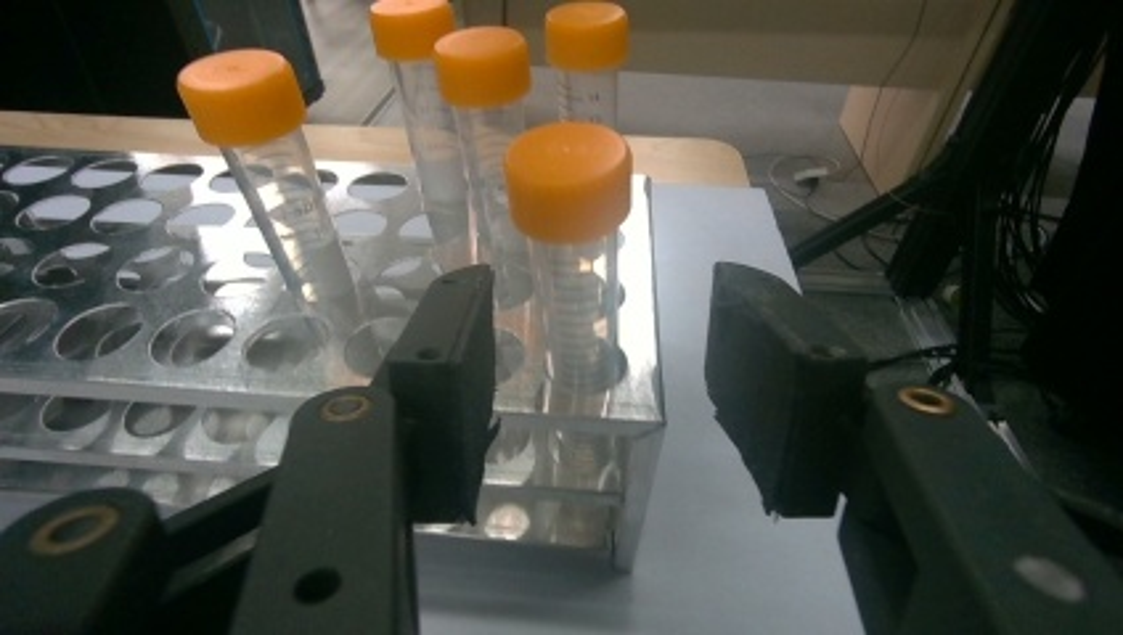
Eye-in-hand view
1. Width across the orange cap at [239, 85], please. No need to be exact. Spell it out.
twenty millimetres
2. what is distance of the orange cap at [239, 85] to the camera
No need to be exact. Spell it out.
one hundred six millimetres
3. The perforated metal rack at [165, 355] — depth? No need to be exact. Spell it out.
one hundred thirty-two millimetres
